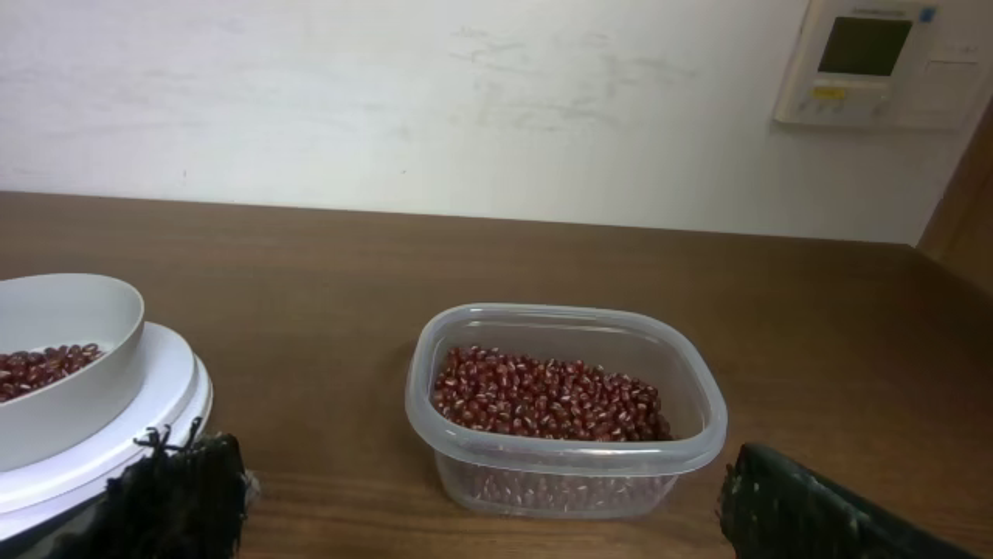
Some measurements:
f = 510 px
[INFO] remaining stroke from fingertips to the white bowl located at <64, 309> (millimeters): 187
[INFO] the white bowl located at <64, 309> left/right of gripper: left
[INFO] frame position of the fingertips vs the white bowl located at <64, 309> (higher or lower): lower
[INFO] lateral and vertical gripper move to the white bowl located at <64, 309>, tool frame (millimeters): 254 left and 68 down
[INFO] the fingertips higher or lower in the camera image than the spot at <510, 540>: higher
